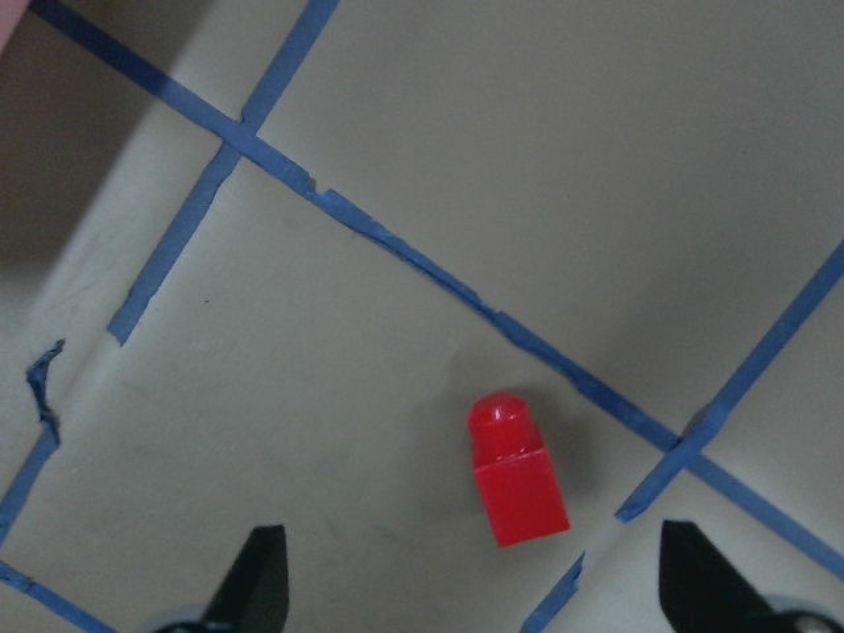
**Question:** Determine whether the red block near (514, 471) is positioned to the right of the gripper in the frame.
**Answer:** Yes.

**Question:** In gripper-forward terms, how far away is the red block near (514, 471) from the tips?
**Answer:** 0.085 meters.

